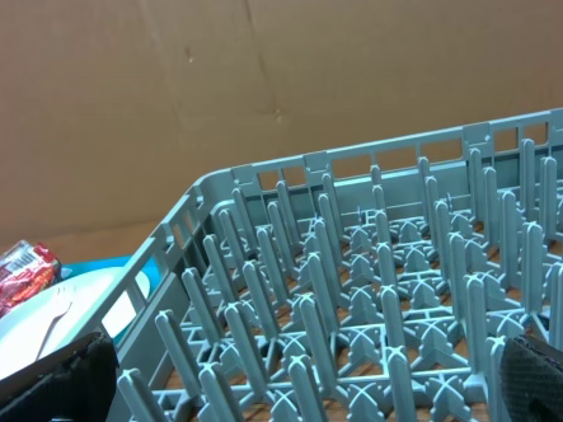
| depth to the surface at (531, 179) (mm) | 422 |
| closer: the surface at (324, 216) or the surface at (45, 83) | surface at (324, 216) |
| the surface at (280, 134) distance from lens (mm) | 608 |
